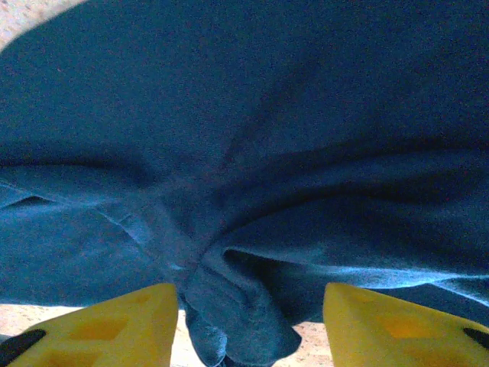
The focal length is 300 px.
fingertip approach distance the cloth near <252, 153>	67mm
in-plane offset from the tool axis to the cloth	2mm to the right; 23mm up
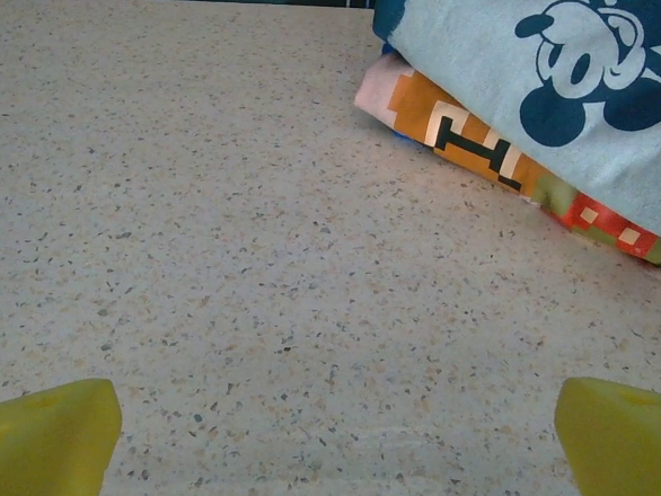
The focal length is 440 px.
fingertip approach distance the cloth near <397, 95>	202mm
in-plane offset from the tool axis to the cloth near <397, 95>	37mm to the right; 33mm up
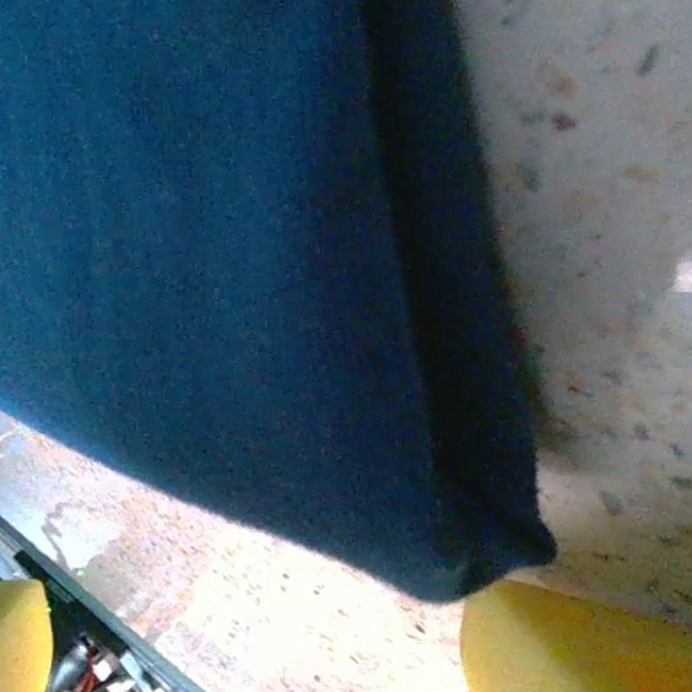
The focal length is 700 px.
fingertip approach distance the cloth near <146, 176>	23mm
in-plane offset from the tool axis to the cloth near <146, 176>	14mm to the left; 53mm up
